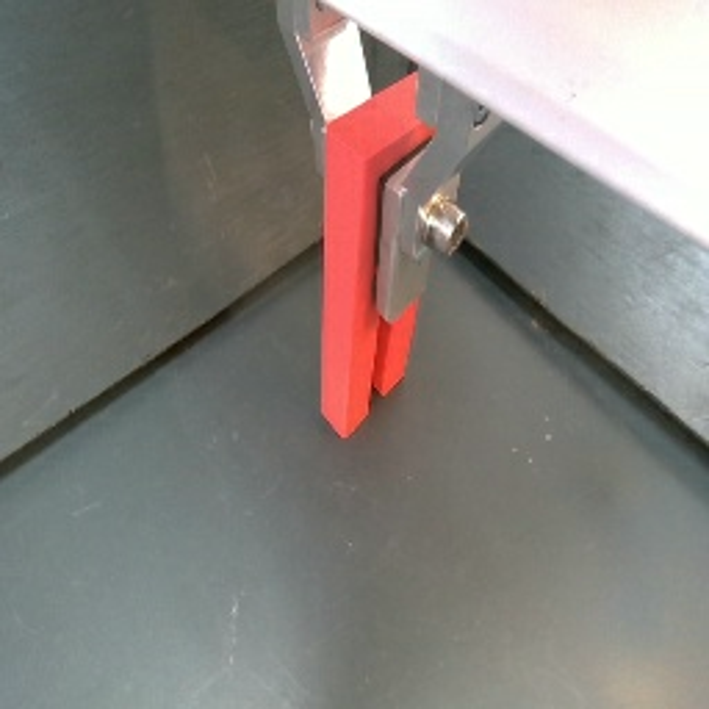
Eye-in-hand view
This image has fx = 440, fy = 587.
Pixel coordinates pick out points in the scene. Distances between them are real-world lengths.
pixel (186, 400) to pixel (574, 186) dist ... 198 millimetres.
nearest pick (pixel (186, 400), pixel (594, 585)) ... Pixel (594, 585).
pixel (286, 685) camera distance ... 140 millimetres.
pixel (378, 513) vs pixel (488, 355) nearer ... Pixel (378, 513).
